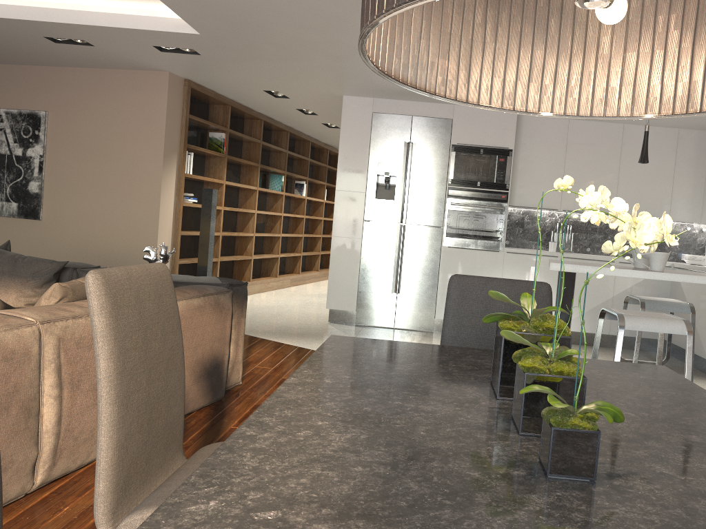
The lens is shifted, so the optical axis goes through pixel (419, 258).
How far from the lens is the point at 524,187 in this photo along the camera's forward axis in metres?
6.85

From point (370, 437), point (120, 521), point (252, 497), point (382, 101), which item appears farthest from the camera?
point (382, 101)

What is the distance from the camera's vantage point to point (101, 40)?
5.24m

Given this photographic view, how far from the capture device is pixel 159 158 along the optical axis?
20.5ft

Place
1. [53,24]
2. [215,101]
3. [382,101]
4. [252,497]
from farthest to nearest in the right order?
[215,101] > [382,101] > [53,24] > [252,497]

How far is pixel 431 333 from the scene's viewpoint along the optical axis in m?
6.59

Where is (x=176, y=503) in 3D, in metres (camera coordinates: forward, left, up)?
(0.72, 0.29, -0.29)

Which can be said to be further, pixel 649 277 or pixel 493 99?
pixel 649 277

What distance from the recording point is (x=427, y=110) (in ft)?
21.6

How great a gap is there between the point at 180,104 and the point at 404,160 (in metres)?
2.45

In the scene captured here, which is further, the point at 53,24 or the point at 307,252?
the point at 307,252

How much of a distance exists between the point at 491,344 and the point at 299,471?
134 cm

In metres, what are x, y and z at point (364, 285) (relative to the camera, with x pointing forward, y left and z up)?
(6.70, 0.61, -0.30)

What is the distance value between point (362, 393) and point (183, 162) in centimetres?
593

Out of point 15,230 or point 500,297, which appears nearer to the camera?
point 500,297

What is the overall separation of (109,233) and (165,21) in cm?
260

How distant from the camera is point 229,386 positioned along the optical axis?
374 cm

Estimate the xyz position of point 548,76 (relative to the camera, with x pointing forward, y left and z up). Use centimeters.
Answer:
(114, -24, 34)

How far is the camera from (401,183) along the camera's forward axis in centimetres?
663

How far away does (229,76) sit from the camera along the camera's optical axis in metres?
6.20

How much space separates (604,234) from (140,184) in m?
5.19

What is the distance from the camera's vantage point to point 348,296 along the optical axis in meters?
6.70

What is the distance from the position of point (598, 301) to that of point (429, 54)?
19.5 feet
